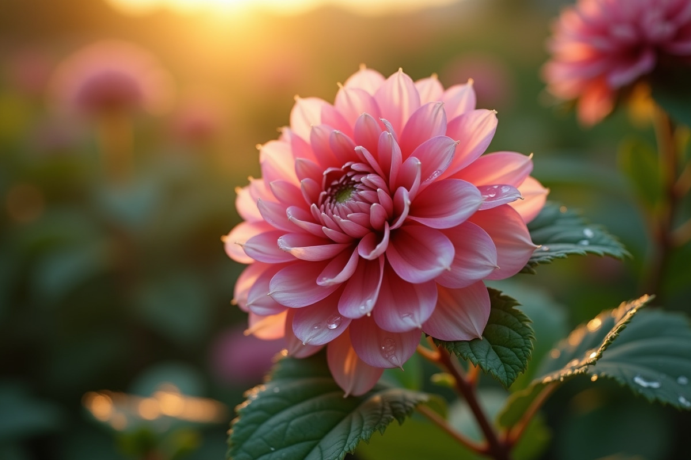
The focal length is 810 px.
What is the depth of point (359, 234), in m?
0.254
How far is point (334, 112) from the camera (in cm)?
26.4
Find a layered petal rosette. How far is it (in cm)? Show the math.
Pixel: (381, 225)
Edges: (268, 338), (492, 111)
Span in pixels = √((492 − 268)² + (338 − 111)²) = 319 px
Actual span ≈ 9.9 cm
Depth = focal length × actual span / span in pixels = 810 × 9.9 / 319 = 25.1 cm
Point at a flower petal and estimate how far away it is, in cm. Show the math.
Pixel: (497, 169)
Edges: (453, 176), (532, 165)
Span in pixels = √((532 − 453)² + (176 − 165)²) = 80 px
Actual span ≈ 2.5 cm
Depth = focal length × actual span / span in pixels = 810 × 2.5 / 80 = 25.3 cm
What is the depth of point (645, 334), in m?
0.295
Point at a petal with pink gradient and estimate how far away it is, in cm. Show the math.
Pixel: (445, 203)
Edges: (408, 214), (481, 194)
Span in pixels = √((481 − 408)² + (214 − 194)²) = 76 px
Actual span ≈ 2.3 cm
Depth = focal length × actual span / span in pixels = 810 × 2.3 / 76 = 24.5 cm
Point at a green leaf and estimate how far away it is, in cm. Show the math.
Pixel: (568, 237)
Edges: (531, 233), (627, 251)
Span in pixels = √((627 − 531)² + (251 − 233)²) = 98 px
Actual span ≈ 3.2 cm
Depth = focal length × actual span / span in pixels = 810 × 3.2 / 98 = 26.4 cm
